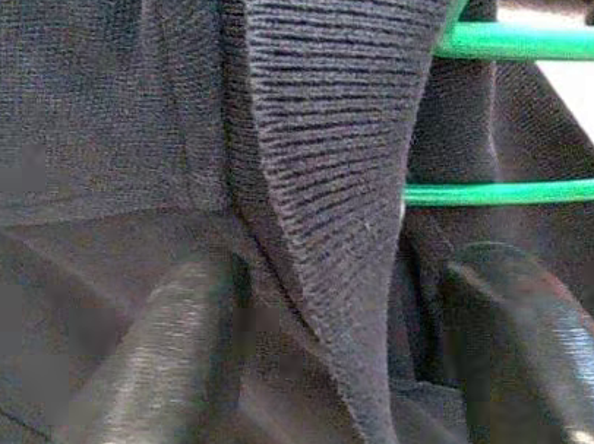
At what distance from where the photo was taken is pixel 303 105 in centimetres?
7.1

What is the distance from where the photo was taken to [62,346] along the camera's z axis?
0.471 ft

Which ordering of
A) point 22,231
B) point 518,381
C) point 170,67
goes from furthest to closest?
point 22,231 > point 170,67 > point 518,381

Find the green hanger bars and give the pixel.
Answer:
[539, 186]

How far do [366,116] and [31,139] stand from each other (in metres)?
0.060

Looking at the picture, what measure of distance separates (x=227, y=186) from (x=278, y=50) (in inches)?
1.31

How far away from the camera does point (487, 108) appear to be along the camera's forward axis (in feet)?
0.395

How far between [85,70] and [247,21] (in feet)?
0.116

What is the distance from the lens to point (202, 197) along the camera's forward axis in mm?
101

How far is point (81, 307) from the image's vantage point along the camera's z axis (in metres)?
0.138

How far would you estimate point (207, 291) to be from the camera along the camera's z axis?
0.080 meters

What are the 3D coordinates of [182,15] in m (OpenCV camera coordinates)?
(-0.016, -0.028, 0.082)

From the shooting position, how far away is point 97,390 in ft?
0.198

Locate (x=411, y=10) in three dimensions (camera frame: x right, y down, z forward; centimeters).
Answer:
(1.4, -2.6, 7.2)

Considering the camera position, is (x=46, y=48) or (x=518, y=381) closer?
(x=518, y=381)

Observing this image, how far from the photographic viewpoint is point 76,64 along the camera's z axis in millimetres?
93

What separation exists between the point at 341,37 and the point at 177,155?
0.125 ft

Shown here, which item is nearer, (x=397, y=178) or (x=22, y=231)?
(x=397, y=178)
